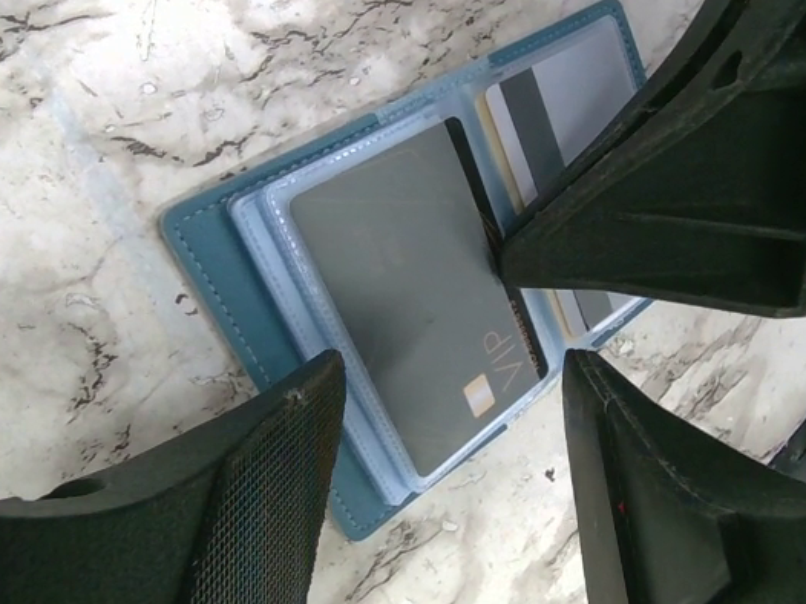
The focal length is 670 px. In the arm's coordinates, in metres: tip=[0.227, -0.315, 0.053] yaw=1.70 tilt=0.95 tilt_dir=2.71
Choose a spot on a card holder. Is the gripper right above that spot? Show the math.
Card holder: at (278, 258)
Where the gripper would land: (387, 341)
Error right in the image ~ -0.028 m
Error up in the image ~ 0.024 m
Image right, in the arm's axes = (cos(yaw), sin(yaw)) = (cos(1.70), sin(1.70)) = (-0.129, 0.992)
Image up, in the arm's axes = (-sin(yaw), cos(yaw)) = (-0.992, -0.129)
Move = error right * image right + error up * image up = -0.028 * (-0.129, 0.992) + 0.024 * (-0.992, -0.129) = (-0.020, -0.031) m
Target = tip + move = (0.227, -0.315) + (-0.020, -0.031) = (0.207, -0.346) m
Distance to move = sqrt((-0.020)**2 + (-0.031)**2) = 0.037 m
Lined up (within 0.02 m)? 0.037 >= 0.02, so no
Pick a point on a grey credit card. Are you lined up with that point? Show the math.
Grey credit card: at (391, 223)
Where the gripper would land: (387, 341)
Error right in the image ~ 0.002 m
Error up in the image ~ 0.031 m
Image right, in the arm's axes = (cos(yaw), sin(yaw)) = (cos(1.70), sin(1.70)) = (-0.129, 0.992)
Image up, in the arm's axes = (-sin(yaw), cos(yaw)) = (-0.992, -0.129)
Move = error right * image right + error up * image up = 0.002 * (-0.129, 0.992) + 0.031 * (-0.992, -0.129) = (-0.031, -0.002) m
Target = tip + move = (0.227, -0.315) + (-0.031, -0.002) = (0.196, -0.317) m
Distance to move = sqrt((-0.031)**2 + (-0.002)**2) = 0.031 m
Lined up (within 0.02 m)? 0.031 >= 0.02, so no
